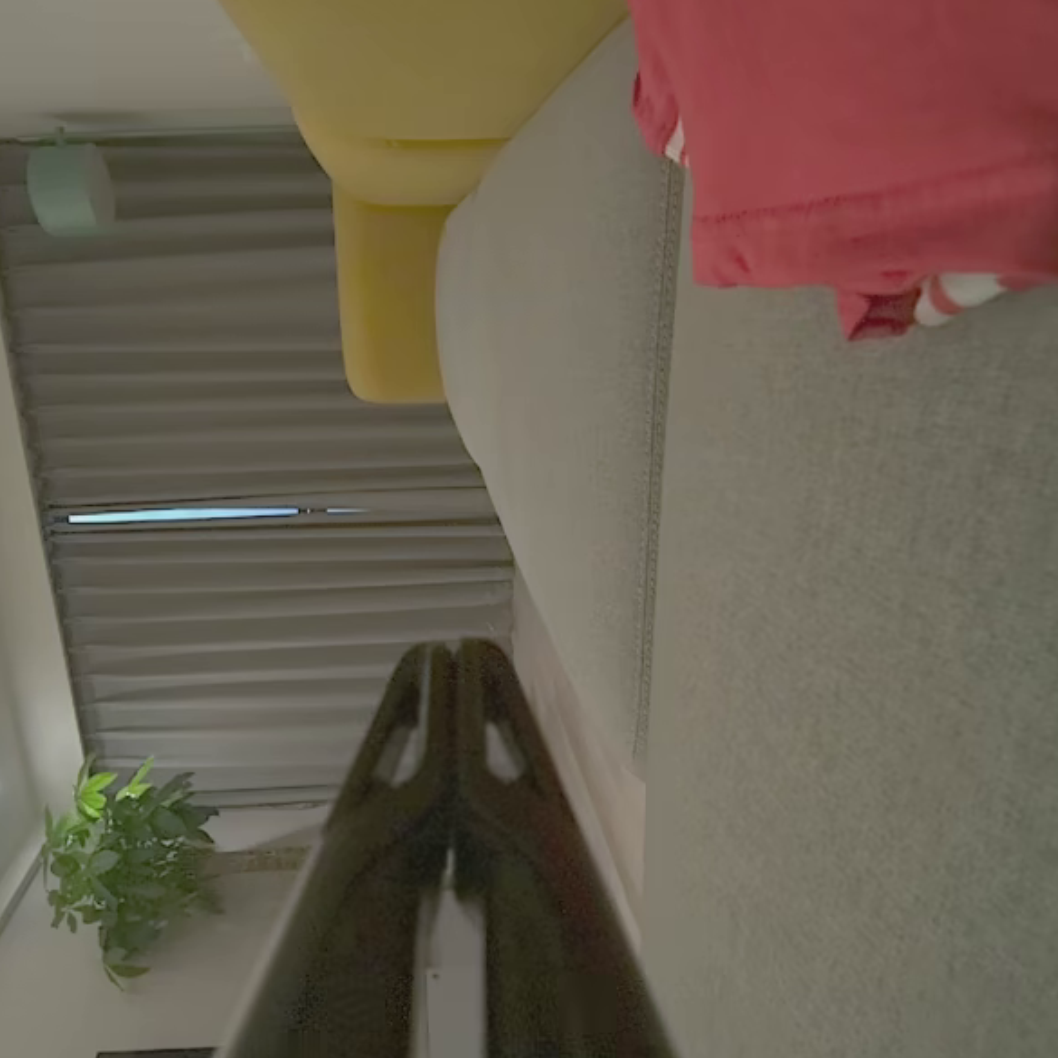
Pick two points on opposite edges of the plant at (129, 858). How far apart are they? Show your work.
Real span ≈ 72.7 cm
Opposite edges: (125, 783), (136, 975)
Span in pixels = sqrt((136 - 125)^2 + (975 - 783)^2) = 192 px
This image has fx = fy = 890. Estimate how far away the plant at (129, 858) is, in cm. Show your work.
Distance = focal length * real span / span in pixels = 890 * 72.7 / 192 = 337.0 cm
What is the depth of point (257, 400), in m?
3.65
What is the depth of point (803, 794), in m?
0.24
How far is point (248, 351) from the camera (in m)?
3.57
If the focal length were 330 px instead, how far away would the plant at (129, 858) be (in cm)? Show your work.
Distance = focal length * real span / span in pixels = 330 * 72.7 / 192 = 125.0 cm
